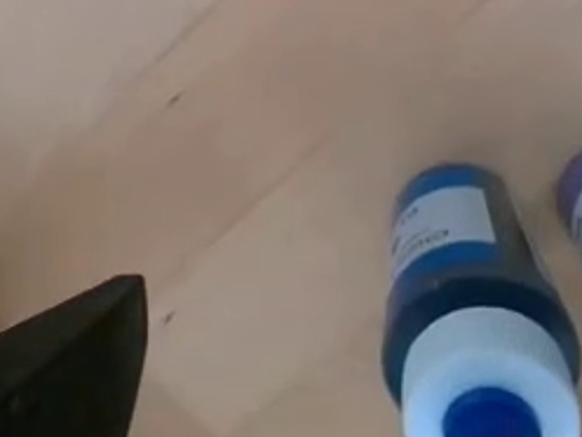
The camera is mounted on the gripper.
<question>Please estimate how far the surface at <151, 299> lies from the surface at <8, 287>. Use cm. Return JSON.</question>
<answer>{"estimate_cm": 4.6}</answer>
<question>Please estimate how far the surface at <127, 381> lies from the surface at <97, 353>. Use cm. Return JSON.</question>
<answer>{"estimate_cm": 1.3}</answer>
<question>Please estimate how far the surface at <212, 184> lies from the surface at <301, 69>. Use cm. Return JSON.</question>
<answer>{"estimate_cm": 4.2}</answer>
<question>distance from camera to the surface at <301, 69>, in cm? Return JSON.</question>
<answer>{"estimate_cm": 20.2}</answer>
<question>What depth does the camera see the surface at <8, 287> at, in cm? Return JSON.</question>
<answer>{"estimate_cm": 23.6}</answer>
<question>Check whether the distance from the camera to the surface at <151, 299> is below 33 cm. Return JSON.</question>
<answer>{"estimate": true}</answer>
